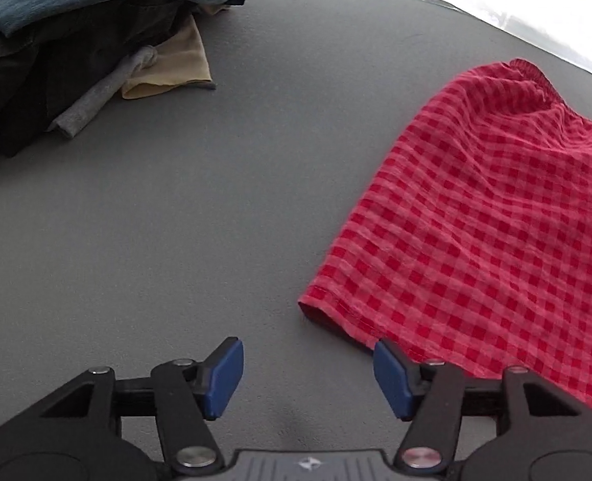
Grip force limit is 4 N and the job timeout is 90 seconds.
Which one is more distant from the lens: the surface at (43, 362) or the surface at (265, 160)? surface at (265, 160)
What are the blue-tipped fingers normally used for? Gripping and picking up objects
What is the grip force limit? The grip force limit is 4 N.
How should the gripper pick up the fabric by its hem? Pinch the hem gently between both fingertips and lift slowly so it doesn't bunch up or slip.
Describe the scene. A red checked piece of fabric with a gathered edge lies on a plain grey surface at the right. A pile of dark, grey and tan fabrics sits at the top left. A black two-fingered gripper with blue tips reaches in from the bottom.
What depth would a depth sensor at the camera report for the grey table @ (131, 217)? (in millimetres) 242
